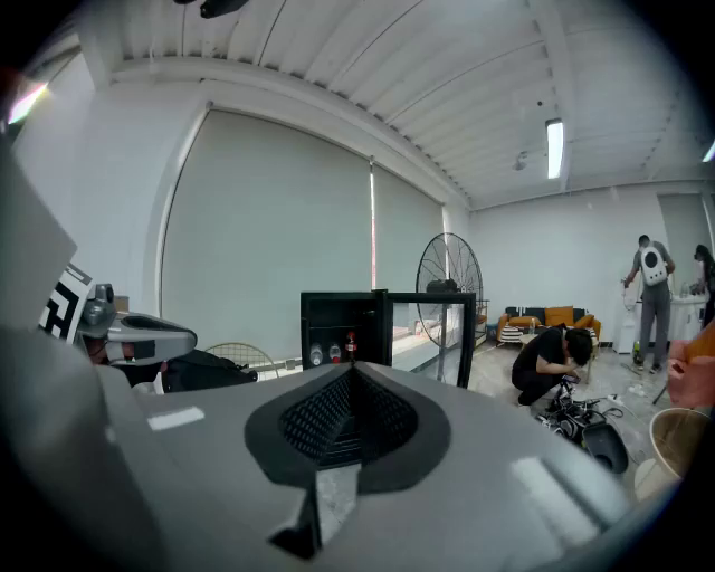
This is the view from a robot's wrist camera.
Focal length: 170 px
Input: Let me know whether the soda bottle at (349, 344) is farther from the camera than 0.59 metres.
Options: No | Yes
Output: Yes
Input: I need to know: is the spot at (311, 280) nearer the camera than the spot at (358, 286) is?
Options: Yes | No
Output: Yes
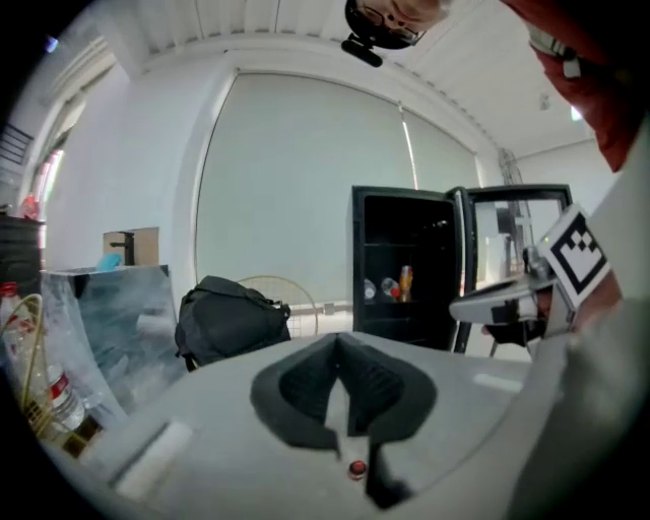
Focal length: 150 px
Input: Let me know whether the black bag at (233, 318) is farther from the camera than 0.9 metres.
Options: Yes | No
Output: No
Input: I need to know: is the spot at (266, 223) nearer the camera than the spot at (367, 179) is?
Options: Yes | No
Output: Yes
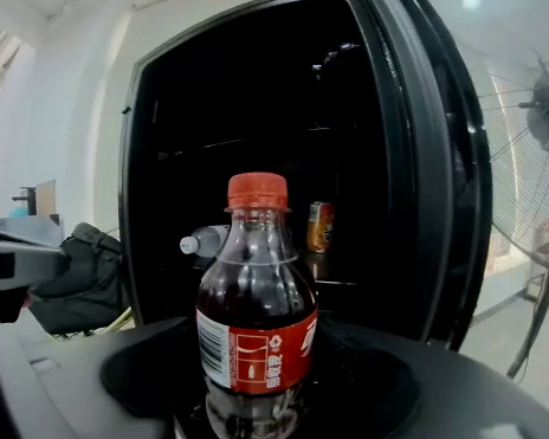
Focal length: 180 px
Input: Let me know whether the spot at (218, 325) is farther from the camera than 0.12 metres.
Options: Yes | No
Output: No
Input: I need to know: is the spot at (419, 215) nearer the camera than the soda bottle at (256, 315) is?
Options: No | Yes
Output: No
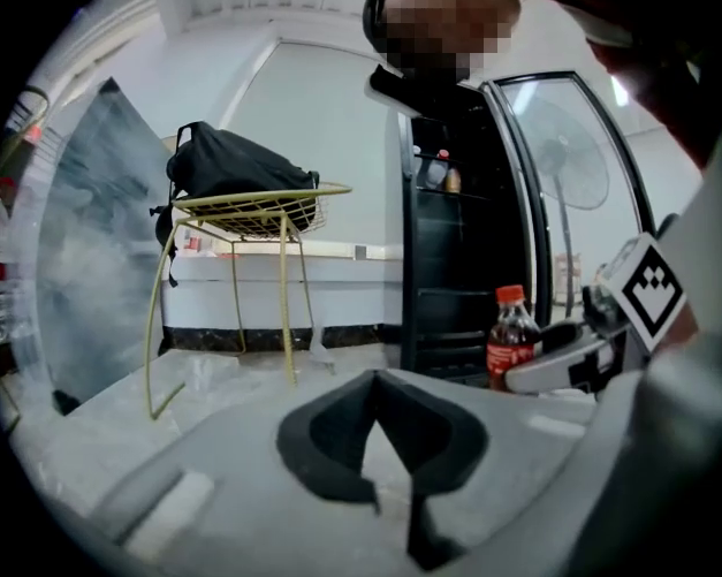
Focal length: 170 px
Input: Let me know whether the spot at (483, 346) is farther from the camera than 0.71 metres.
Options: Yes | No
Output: No
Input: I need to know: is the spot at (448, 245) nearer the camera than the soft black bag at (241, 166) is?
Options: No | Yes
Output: No
